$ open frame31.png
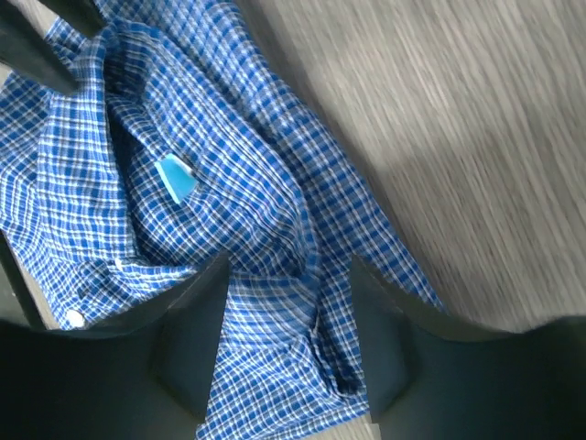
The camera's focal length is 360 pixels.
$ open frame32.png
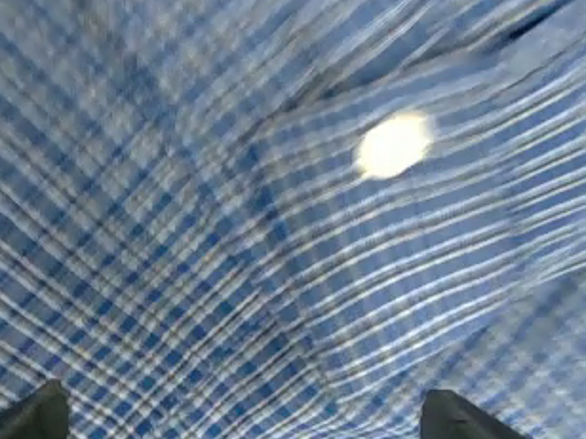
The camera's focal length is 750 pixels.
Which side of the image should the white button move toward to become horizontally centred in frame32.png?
Left
